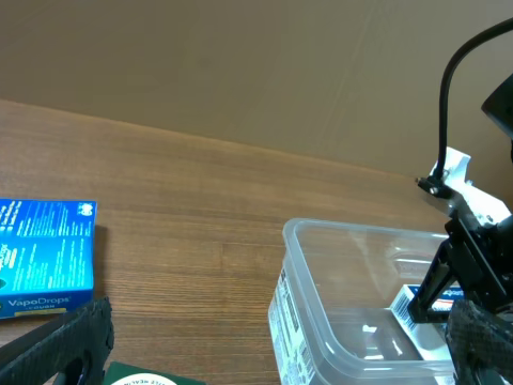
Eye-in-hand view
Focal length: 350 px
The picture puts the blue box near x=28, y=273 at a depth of 9.7 in.
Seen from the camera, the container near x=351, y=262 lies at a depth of 12.4 in.
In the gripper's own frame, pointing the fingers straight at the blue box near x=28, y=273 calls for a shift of 7.2 in to the left and 3.5 in down.
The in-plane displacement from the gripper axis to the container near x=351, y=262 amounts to 2.5 in to the right and 4.8 in down.
